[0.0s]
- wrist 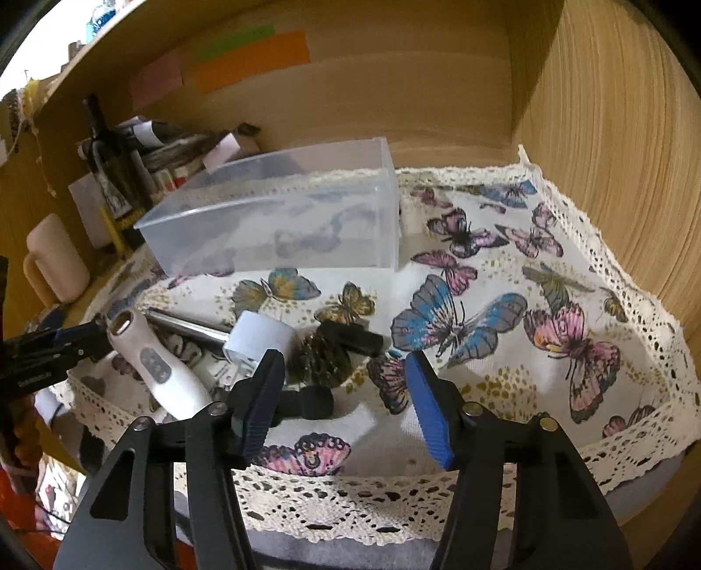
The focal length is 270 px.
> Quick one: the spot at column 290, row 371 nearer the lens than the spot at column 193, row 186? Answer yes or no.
yes
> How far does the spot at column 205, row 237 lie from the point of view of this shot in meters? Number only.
0.216
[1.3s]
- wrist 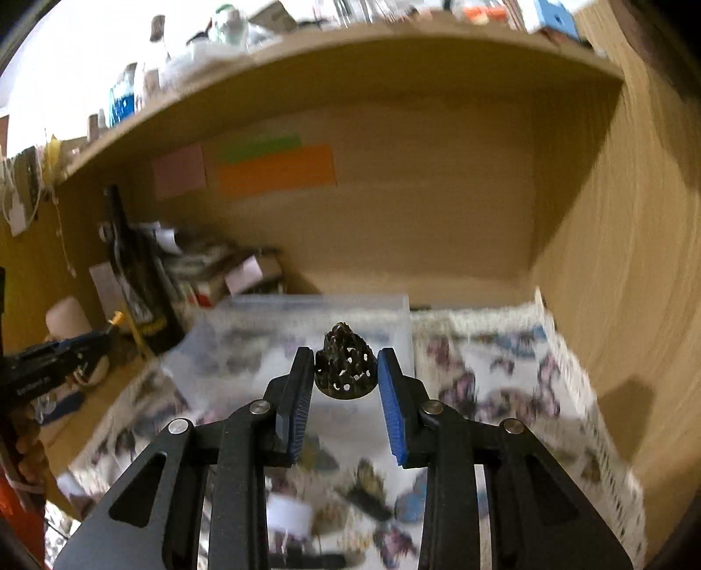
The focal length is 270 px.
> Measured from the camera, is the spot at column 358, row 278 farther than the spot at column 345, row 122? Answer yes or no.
yes
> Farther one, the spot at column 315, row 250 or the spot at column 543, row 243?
spot at column 315, row 250
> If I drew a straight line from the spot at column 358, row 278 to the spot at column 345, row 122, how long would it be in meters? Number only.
0.251
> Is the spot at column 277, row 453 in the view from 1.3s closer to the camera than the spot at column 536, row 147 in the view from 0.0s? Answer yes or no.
yes
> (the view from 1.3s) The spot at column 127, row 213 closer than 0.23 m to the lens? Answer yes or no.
no
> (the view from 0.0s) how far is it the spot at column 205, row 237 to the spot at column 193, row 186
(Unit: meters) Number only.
0.151
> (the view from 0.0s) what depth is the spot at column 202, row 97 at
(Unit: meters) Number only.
0.340
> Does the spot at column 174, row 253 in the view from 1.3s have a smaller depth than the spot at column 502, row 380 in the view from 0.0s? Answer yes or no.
no
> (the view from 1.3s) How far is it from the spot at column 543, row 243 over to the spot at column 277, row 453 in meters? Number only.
0.418
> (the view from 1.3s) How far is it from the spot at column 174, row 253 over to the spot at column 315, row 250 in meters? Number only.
0.242
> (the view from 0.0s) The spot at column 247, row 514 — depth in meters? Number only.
0.092
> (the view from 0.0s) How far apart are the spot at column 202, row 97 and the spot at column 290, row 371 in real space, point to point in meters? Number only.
0.486
